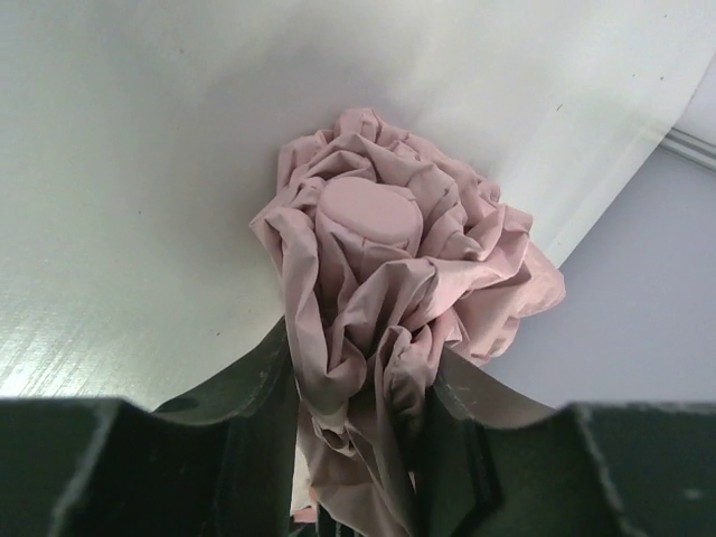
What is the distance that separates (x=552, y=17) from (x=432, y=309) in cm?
14.7

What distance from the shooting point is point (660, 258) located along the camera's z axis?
73.4 cm

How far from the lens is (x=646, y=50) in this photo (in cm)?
31.2

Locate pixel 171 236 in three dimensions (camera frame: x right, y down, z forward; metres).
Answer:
(-0.047, -0.008, 0.108)

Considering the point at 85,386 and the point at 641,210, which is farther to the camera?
the point at 641,210

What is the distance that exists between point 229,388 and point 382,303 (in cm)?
4.2

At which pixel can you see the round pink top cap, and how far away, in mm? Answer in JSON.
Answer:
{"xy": [369, 218], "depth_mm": 115}

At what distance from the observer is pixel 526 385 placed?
78.0cm

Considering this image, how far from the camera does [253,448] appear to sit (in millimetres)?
73

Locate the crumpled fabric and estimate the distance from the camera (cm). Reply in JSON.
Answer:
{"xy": [369, 324], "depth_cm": 10.7}

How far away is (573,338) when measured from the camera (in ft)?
2.506

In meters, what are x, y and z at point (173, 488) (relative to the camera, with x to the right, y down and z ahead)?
(-0.021, 0.024, 0.048)

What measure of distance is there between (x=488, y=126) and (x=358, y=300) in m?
0.133

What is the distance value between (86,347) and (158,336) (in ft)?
0.065

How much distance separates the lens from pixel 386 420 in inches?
4.03

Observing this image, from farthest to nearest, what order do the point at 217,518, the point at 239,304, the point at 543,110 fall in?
the point at 543,110 > the point at 239,304 > the point at 217,518

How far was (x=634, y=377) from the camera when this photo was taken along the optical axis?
719 mm

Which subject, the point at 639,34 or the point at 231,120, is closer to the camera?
the point at 231,120

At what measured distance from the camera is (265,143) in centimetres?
11.2
